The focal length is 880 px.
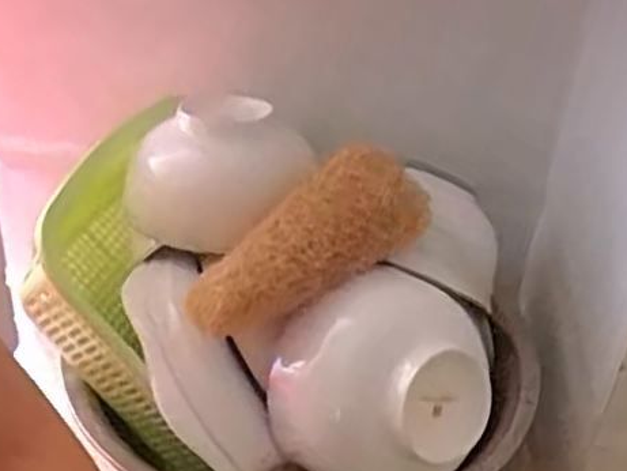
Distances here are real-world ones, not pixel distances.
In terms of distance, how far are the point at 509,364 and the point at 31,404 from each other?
1.053ft

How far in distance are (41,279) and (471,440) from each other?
0.800 ft

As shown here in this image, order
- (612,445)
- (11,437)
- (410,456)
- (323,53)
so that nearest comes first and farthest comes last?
(11,437), (410,456), (612,445), (323,53)

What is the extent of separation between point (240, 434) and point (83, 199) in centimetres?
20.1

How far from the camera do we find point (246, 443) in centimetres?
46.6

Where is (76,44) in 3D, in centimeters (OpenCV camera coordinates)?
(-17.8, -14.4, 66.2)

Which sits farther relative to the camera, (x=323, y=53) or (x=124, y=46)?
(x=323, y=53)

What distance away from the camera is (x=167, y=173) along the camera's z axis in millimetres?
525

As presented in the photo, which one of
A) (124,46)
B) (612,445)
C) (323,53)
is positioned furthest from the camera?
(323,53)

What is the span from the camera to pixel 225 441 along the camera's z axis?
465 millimetres

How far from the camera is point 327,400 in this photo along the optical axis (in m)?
0.464

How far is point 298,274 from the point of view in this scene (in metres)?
0.452

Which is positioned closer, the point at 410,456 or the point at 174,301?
the point at 410,456

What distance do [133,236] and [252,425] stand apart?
15.1 cm

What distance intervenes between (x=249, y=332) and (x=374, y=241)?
0.082 meters

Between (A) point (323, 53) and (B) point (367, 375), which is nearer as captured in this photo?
(B) point (367, 375)

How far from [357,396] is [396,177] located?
0.124 meters

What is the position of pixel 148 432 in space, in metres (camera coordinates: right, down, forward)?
(-0.096, 0.115, 0.513)

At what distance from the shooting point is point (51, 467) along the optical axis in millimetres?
379

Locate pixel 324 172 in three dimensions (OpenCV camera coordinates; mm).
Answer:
(6, -35, 489)

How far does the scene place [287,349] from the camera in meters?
0.471

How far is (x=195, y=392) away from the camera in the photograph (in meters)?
0.470

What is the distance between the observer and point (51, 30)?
665mm
